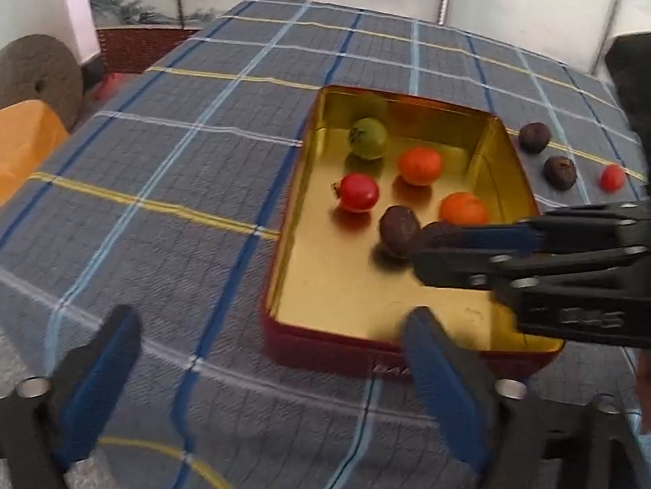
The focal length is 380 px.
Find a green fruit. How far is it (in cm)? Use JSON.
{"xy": [366, 136], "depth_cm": 30.8}
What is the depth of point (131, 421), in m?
0.199
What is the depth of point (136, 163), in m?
0.335
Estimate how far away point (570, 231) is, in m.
0.150
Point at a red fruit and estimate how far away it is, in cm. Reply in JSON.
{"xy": [356, 192], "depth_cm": 26.8}
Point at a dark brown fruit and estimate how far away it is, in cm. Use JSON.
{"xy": [535, 136], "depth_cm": 32.9}
